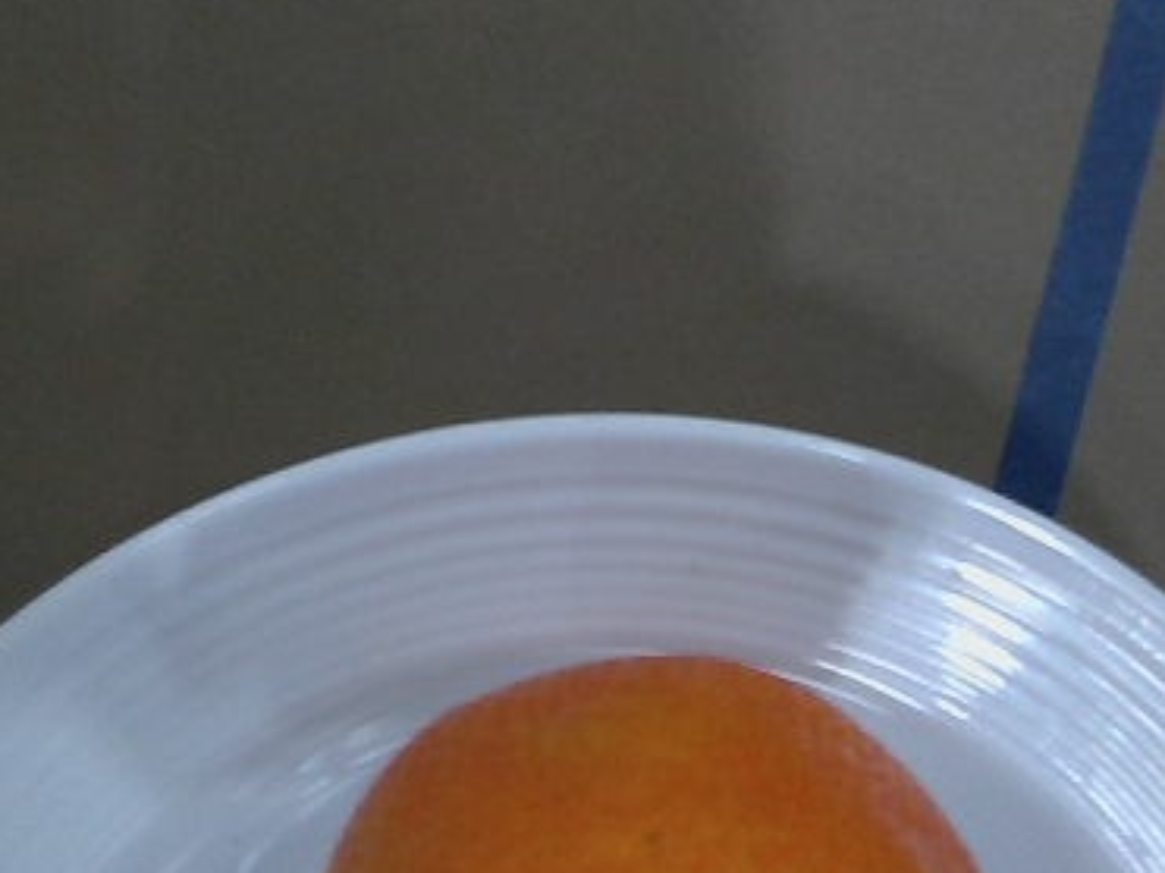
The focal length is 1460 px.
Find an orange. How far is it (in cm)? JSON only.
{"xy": [635, 833], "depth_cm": 12.9}
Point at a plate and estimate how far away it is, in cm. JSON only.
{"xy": [105, 818], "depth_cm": 17.0}
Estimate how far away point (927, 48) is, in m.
0.193
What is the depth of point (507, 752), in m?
0.141
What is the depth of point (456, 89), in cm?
19.1
